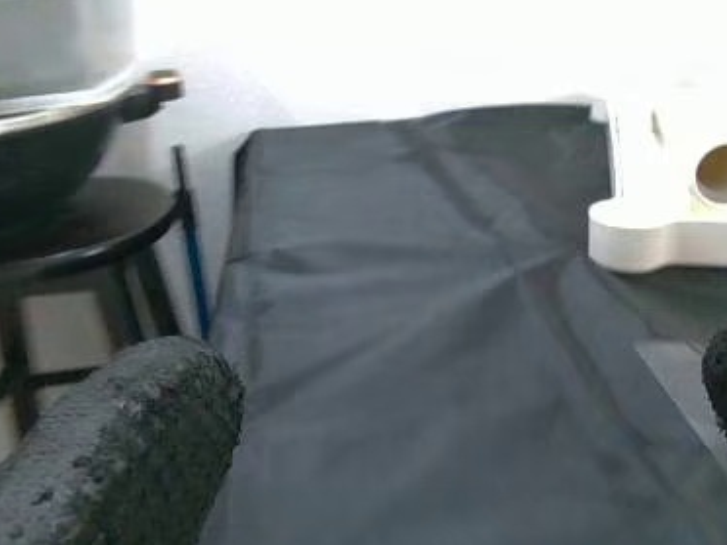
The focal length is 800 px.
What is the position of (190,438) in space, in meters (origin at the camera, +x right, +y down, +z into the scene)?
(-0.018, 0.018, 0.086)

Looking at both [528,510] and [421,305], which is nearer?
[528,510]

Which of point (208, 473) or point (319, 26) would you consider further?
point (319, 26)

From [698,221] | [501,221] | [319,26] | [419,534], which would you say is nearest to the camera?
[419,534]

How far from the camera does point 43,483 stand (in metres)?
0.068

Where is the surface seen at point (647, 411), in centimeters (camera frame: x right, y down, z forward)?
(14.4, 7.0, 38.8)

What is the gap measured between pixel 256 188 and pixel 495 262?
0.296 meters

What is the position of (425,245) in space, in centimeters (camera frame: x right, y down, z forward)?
(5.1, -2.2, 63.1)

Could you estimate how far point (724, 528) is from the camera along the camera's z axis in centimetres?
30.8

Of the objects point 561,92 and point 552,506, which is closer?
point 552,506

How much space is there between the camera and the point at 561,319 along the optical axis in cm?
48.9

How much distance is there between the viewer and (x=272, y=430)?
0.410 metres

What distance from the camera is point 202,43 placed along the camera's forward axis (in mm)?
881

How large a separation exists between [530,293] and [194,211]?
512mm

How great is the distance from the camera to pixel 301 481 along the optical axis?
14.44 inches

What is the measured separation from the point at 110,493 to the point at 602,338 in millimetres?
425

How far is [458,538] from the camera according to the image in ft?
1.056

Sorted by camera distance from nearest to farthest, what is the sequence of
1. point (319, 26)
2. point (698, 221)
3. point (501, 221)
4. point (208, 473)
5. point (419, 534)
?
point (208, 473), point (419, 534), point (698, 221), point (501, 221), point (319, 26)

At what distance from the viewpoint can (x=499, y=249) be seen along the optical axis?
1.991ft

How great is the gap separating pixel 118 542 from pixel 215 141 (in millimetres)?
873

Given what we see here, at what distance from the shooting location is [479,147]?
876 mm

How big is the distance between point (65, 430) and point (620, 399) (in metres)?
0.368

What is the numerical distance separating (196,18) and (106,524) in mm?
872
